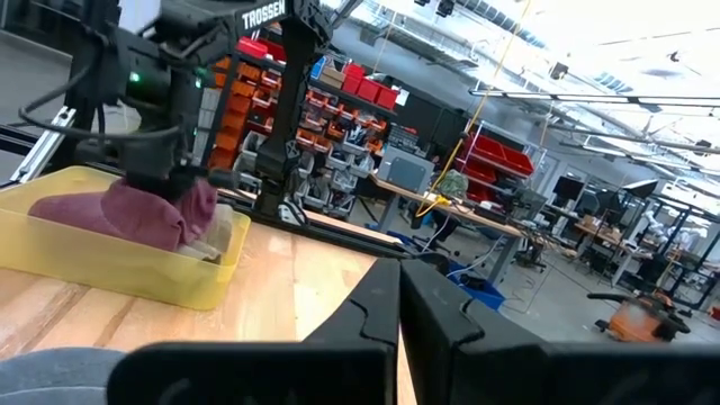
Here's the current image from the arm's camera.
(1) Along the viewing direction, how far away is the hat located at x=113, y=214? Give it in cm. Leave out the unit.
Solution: 38.2
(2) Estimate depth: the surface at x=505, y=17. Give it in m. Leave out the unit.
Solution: 3.768
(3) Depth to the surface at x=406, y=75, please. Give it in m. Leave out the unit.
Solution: 4.277
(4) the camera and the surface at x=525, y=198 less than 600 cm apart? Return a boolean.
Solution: True
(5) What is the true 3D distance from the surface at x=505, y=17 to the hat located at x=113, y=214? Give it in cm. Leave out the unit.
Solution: 429.5
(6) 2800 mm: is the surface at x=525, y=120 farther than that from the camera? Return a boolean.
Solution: True
